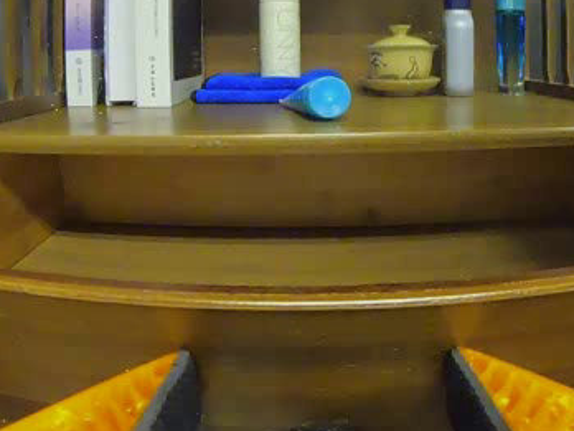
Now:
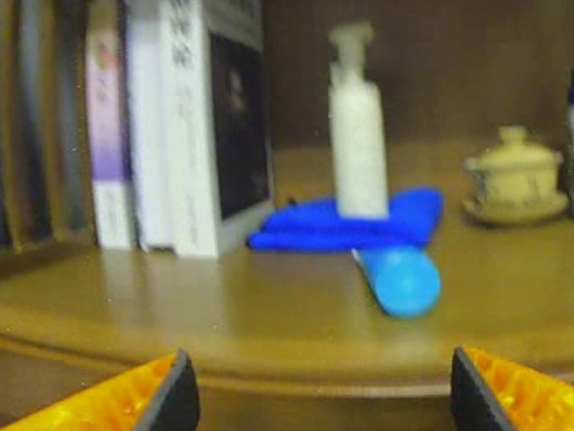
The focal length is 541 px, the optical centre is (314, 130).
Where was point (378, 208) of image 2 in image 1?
[293, 73]
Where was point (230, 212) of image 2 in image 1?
[178, 74]
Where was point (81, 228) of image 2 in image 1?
[53, 88]
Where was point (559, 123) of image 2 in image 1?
[436, 21]
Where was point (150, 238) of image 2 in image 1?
[113, 94]
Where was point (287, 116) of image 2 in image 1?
[217, 10]
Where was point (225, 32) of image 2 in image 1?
out of view
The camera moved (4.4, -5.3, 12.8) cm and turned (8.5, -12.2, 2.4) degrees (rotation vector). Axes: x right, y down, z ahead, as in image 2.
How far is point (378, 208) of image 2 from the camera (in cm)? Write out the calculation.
Match in image 1: (293, 73)
Lens distortion: too large to triangulate
Estimated depth: about 42.8 cm
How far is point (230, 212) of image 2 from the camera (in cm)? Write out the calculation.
Match in image 1: (178, 74)
Lens distortion: too large to triangulate
Estimated depth: about 41.5 cm
